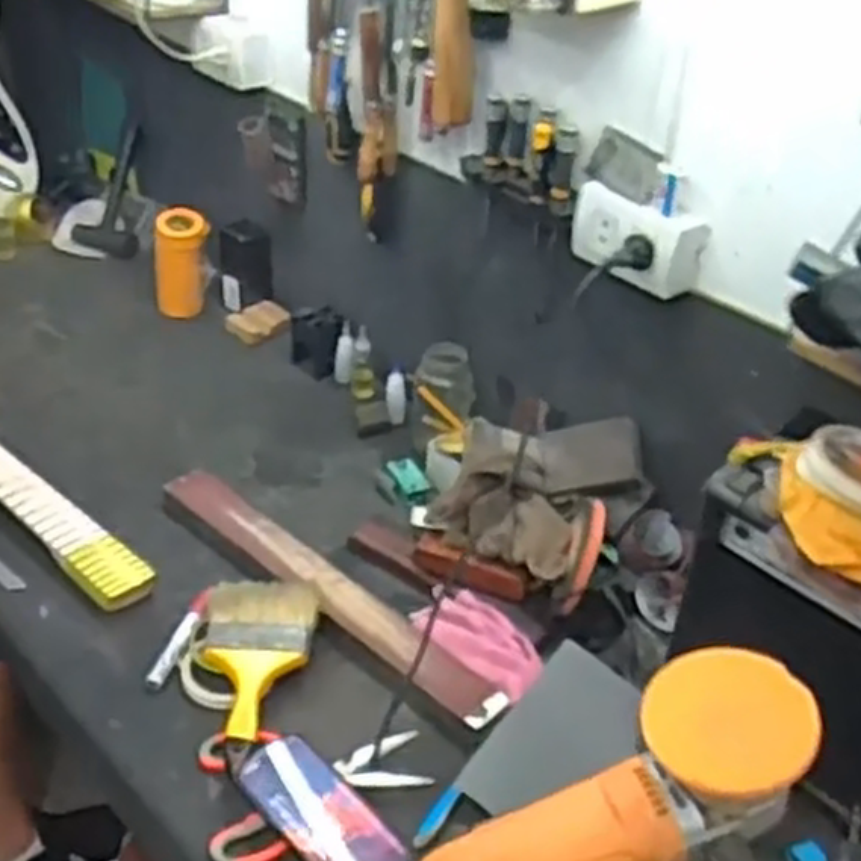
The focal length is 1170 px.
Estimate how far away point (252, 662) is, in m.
1.096
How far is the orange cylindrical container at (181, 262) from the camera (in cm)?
167.3
